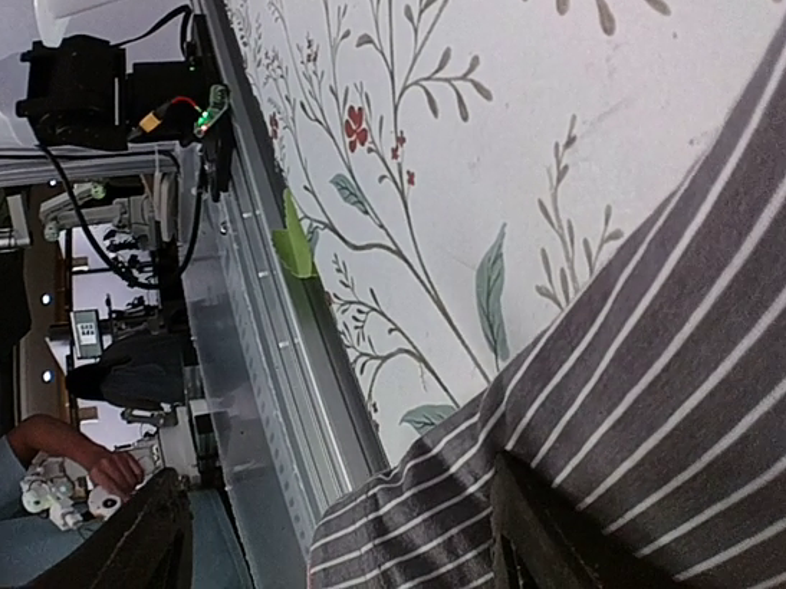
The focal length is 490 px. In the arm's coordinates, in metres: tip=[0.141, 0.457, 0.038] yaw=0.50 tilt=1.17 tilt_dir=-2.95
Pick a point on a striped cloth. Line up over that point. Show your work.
Striped cloth: pixel (647, 402)
Where the gripper would land: (435, 462)
Error right in the picture ≈ 0.046 m
Error up in the picture ≈ 0.034 m
Picture right, in the arm's axes = (cos(yaw), sin(yaw)) = (cos(0.50), sin(0.50)) = (0.878, 0.479)
Picture up, in the arm's axes = (-sin(yaw), cos(yaw)) = (-0.479, 0.878)
Move = error right × picture right + error up × picture up = 0.046 × (0.878, 0.479) + 0.034 × (-0.479, 0.878) = (0.024, 0.052) m
New position = tip + move = (0.141, 0.457) + (0.024, 0.052) = (0.165, 0.509) m
Distance to move = √(0.024² + 0.052²) = 0.057 m
Lined up before moving (within 0.02 m)? 0.057 ≥ 0.02, so no
